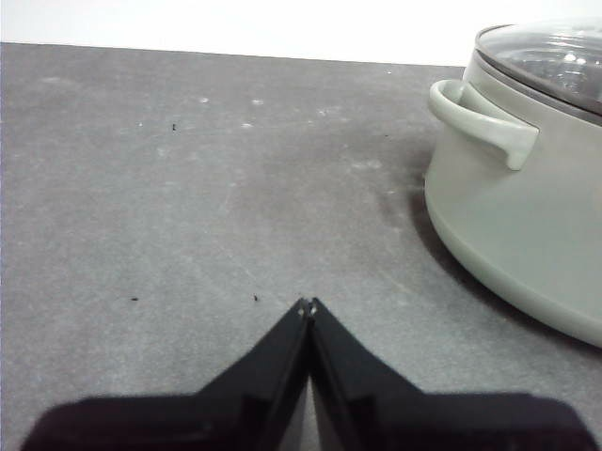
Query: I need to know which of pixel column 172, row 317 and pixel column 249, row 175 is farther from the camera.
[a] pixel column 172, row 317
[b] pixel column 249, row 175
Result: [b] pixel column 249, row 175
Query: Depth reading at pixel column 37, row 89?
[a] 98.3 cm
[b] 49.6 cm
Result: [b] 49.6 cm
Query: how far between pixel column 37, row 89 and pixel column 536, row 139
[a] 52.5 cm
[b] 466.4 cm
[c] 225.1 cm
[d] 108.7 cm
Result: [a] 52.5 cm
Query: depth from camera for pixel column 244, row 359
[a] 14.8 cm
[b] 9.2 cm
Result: [b] 9.2 cm
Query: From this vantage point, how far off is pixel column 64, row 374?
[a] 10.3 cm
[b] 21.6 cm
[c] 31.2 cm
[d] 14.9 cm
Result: [b] 21.6 cm
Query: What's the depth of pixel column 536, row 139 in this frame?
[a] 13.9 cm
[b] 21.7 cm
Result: [b] 21.7 cm
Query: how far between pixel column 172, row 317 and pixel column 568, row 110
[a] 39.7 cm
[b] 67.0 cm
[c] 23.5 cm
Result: [c] 23.5 cm
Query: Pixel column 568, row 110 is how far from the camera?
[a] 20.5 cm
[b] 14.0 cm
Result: [a] 20.5 cm
